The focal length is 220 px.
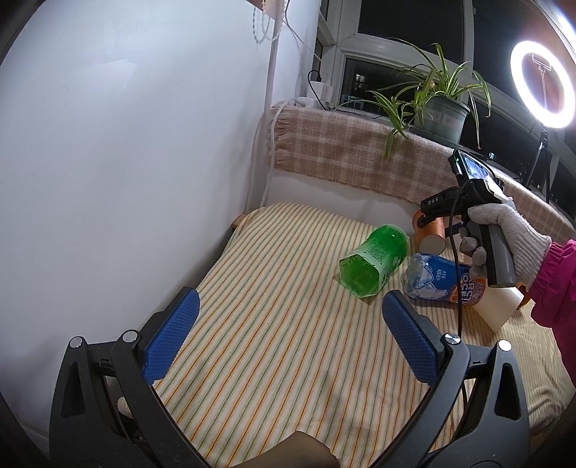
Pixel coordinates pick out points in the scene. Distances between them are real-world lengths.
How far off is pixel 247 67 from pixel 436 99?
40.6 cm

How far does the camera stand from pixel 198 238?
324mm

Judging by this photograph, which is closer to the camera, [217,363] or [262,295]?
[217,363]

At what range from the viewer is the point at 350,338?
0.212m

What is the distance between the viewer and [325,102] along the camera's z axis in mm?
547

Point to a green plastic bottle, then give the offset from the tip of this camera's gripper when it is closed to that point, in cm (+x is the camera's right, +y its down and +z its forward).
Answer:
(374, 261), offset (9.9, 0.3, 10.7)

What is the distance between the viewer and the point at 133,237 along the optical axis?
0.198 meters

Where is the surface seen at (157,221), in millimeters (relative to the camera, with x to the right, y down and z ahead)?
(-155, -8, 231)

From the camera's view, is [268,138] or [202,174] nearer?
[202,174]

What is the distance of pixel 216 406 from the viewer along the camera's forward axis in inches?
5.36

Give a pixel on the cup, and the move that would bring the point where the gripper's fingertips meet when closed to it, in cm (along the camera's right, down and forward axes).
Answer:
(430,238), offset (23.5, -1.8, 18.1)

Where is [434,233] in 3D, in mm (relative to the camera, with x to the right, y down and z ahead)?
(238, 8, 304)

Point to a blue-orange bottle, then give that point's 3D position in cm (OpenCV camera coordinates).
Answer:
[441,283], at (19.7, 7.1, 22.9)

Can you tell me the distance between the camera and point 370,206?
436mm

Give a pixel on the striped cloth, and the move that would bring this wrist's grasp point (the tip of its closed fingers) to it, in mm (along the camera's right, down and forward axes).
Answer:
(288, 342), offset (1, 82, 74)

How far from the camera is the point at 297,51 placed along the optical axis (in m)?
0.419

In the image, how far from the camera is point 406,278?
0.280 metres

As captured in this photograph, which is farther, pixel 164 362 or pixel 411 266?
pixel 411 266

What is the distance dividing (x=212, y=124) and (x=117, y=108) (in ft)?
0.512

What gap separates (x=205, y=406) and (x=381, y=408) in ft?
0.523

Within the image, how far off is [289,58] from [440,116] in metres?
0.368
